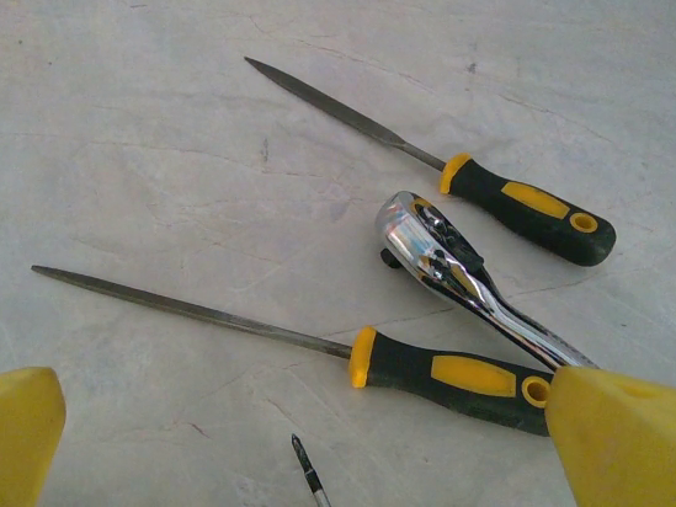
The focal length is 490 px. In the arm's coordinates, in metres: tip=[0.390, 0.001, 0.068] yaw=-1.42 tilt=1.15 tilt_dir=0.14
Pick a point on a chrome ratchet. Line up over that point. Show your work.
Chrome ratchet: pixel (443, 255)
Where the gripper would land: (299, 458)
Offset right in the image ≈ 0.045 m
Offset up in the image ≈ 0.054 m
Image right, in the arm's axes = (cos(yaw), sin(yaw)) = (cos(-1.42), sin(-1.42)) = (0.150, -0.989)
Image up, in the arm's axes = (-sin(yaw), cos(yaw)) = (0.989, 0.150)
Move = offset right · image right + offset up · image up = 0.045 · (0.150, -0.989) + 0.054 · (0.989, 0.150) = (0.060, -0.036) m
Target = tip + move = (0.390, 0.001) + (0.060, -0.036) = (0.450, -0.035) m
Length of the move = √(0.060² + (-0.036)²) = 0.070 m
Lined up to begin with (within 0.02 m)? 0.070 ≥ 0.02, so no
